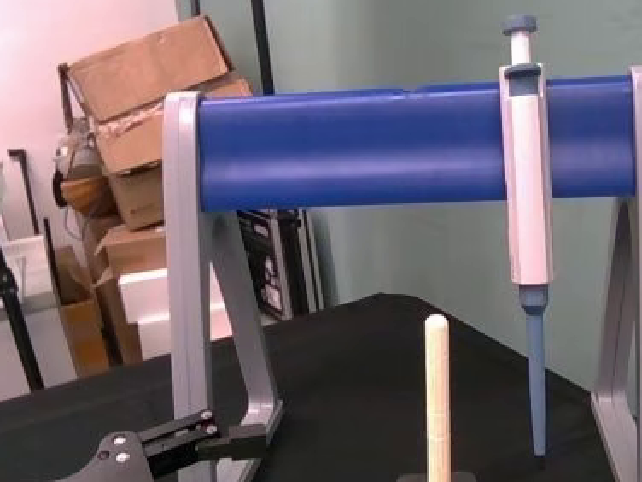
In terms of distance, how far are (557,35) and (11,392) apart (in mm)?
1003

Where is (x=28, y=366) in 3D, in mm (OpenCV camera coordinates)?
(-452, 196, 1097)

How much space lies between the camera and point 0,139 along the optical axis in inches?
94.07

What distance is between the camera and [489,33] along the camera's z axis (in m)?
0.97

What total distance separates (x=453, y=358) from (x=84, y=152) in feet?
5.28

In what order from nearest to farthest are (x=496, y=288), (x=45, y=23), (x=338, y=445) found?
1. (x=338, y=445)
2. (x=496, y=288)
3. (x=45, y=23)

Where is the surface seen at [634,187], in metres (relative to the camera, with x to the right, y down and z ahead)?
(0.179, -0.031, 0.366)

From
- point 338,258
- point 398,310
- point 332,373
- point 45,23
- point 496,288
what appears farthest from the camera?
point 45,23

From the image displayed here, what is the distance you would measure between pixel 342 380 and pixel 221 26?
1.69 metres

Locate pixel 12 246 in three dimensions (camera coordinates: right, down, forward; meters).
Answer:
(-0.615, 0.013, 1.424)

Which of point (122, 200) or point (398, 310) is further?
point (122, 200)

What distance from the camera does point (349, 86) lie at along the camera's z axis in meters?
1.41

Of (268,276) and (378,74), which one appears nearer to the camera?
(378,74)

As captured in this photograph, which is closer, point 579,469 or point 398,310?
point 579,469

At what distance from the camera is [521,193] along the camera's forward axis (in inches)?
13.88

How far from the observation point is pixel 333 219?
1.63 m

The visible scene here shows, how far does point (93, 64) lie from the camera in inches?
65.54

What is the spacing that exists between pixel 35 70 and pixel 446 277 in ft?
5.84

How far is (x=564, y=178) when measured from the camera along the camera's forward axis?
372 millimetres

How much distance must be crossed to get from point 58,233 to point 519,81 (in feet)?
7.88

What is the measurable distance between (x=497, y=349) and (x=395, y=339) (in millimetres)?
107

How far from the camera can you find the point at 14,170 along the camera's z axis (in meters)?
2.42

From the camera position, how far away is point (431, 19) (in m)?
1.10
